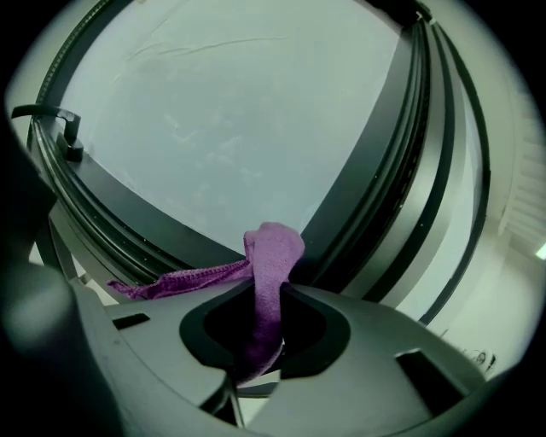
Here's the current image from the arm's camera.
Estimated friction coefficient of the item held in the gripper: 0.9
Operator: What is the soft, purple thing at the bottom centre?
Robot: It is a piece of cloth.
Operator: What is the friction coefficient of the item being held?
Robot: 0.9
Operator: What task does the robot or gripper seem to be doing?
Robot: It seems to be wiping the pale panel.
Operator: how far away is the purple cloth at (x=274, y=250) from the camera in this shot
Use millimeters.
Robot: roughly 103 millimetres
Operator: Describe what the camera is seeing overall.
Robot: A gripper at the bottom of the view is holding a piece of fabric in front of a large pale, flat panel with a dark border. Curved black and silver frame strips run along the sides of the panel. A white wall and a bright light are visible at the right.
